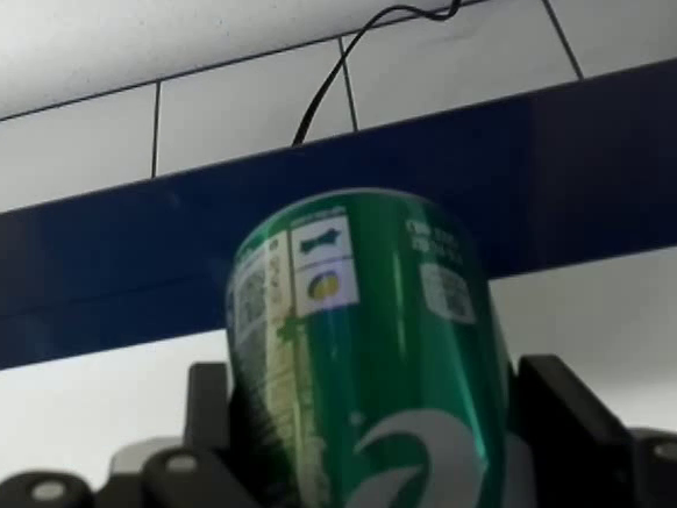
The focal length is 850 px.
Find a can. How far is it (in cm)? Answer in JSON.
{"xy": [364, 334], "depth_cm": 14.5}
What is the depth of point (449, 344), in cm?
14.5
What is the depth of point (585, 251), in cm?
22.2
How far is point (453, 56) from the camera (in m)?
0.838
